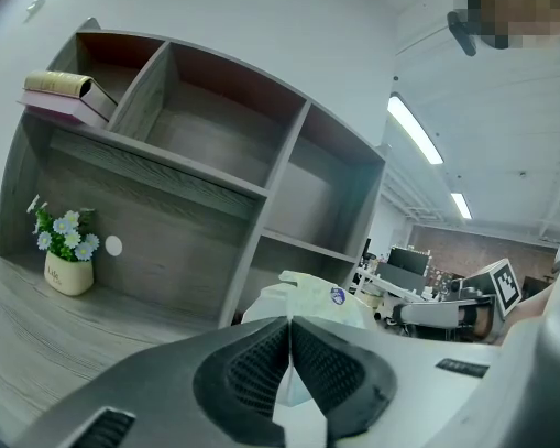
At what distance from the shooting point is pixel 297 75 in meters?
0.411

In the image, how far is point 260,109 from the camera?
369mm

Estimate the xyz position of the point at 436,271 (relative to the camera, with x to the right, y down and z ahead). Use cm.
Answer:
(209.6, 63.5, 164.1)

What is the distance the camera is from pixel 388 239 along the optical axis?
157.70 inches

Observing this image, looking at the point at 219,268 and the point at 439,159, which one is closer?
the point at 219,268

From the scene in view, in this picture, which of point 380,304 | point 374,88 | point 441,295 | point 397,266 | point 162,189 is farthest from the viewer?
point 380,304

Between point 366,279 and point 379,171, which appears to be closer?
point 379,171

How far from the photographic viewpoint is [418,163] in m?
2.268

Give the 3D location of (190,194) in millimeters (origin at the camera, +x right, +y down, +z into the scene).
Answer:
(-201, -67, 353)

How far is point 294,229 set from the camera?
0.451 metres

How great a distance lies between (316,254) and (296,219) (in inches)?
5.05

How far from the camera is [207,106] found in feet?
1.135

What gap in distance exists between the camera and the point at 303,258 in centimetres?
47.2

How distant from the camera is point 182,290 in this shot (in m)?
0.369

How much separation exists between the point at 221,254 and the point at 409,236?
224.74 inches

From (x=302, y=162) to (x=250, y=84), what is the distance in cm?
23.0

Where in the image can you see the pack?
[305, 298]

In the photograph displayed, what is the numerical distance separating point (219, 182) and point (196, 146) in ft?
0.475
